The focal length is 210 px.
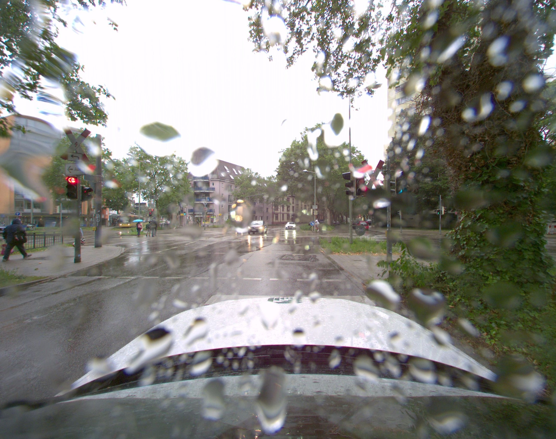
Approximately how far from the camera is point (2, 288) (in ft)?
14.9

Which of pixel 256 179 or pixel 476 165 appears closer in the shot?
pixel 476 165

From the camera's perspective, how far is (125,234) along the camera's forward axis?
22.6 meters

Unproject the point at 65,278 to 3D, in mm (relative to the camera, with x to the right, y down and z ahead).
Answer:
(-5863, 1601, 5626)

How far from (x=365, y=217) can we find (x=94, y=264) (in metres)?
9.73

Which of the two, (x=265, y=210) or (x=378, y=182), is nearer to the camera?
(x=378, y=182)

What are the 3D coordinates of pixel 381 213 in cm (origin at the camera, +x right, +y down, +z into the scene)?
(1922, -91, 4029)

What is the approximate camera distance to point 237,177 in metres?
56.2

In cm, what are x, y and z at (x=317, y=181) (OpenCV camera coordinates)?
(624, -649, 3674)

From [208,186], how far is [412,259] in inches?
2134

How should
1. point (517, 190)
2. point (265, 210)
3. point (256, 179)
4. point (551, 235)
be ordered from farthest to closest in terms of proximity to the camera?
point (265, 210) → point (256, 179) → point (517, 190) → point (551, 235)

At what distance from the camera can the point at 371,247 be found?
10109 millimetres

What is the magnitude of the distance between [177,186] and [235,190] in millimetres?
15423

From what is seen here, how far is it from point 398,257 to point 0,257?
1710 centimetres

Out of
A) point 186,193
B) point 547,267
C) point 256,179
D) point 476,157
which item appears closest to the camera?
point 547,267

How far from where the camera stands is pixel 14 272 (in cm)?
560

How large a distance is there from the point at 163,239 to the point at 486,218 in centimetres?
3965

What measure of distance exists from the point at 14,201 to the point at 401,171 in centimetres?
6684

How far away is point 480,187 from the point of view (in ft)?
79.6

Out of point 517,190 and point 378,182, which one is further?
point 517,190

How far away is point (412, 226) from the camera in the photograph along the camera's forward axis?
6.60 meters

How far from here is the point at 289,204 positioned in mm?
68662

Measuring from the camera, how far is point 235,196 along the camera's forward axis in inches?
2060
